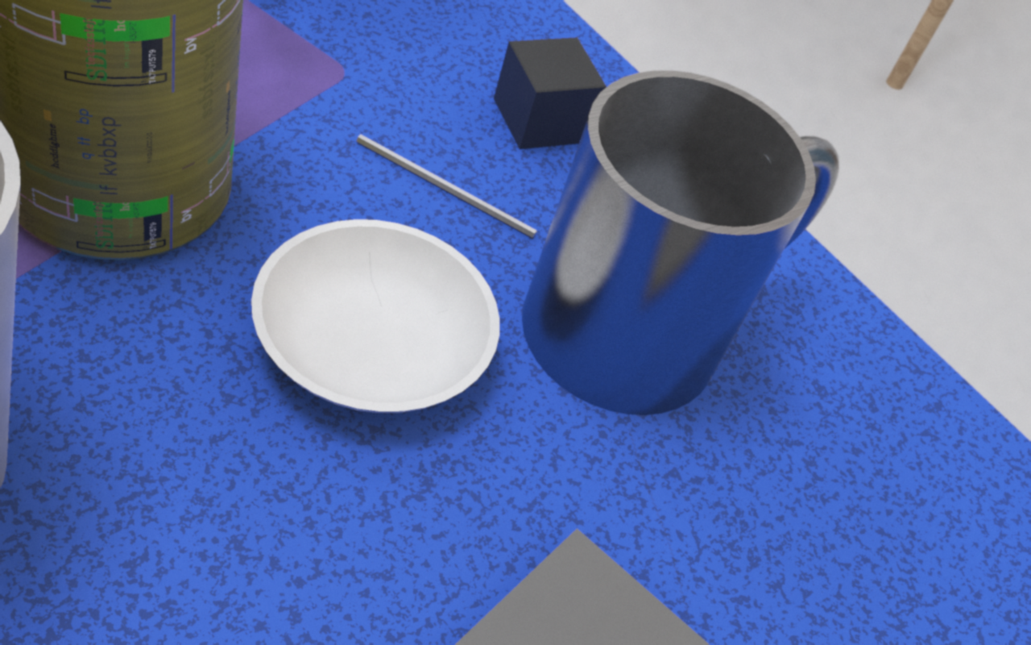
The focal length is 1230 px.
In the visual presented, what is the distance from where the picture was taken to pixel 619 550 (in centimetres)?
36.4

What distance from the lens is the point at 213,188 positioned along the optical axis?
390mm

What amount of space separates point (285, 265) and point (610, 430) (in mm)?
116

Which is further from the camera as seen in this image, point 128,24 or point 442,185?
point 442,185

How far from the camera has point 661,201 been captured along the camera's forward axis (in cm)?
41.6

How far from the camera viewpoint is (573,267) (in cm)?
36.9

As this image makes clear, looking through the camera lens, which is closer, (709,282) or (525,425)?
(709,282)

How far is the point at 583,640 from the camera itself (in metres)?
0.334

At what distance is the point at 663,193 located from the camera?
16.25 inches

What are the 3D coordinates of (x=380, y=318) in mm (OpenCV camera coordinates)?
(-44, -1, 396)

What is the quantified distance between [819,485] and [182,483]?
199 mm

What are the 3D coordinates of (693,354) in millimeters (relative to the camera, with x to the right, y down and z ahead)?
(55, 10, 378)

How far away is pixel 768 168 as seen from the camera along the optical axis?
0.382 m

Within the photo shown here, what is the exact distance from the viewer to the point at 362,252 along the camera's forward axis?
0.404m

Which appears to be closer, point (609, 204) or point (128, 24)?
point (128, 24)

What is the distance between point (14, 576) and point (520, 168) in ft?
0.759

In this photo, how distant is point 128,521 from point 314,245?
0.107m
